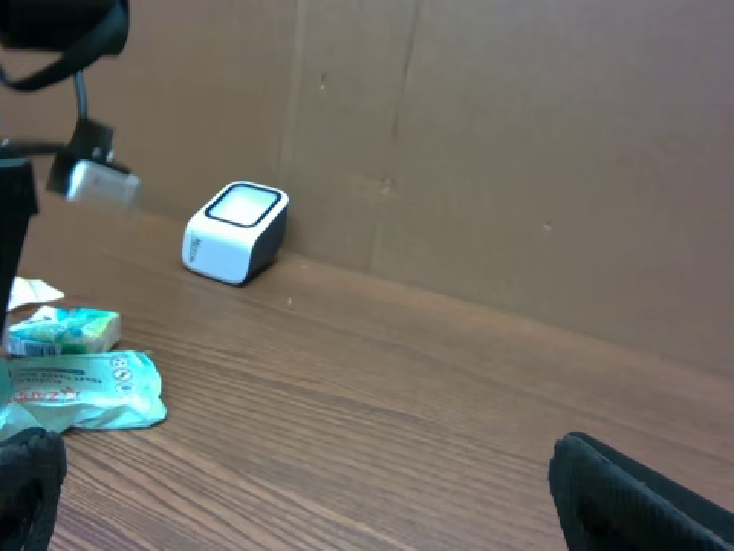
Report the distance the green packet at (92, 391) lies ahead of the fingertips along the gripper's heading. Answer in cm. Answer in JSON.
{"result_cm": 20.5}

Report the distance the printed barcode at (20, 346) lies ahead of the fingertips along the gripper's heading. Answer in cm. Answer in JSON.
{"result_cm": 25.3}

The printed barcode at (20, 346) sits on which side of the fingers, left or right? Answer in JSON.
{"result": "left"}

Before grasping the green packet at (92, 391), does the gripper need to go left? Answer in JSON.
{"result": true}

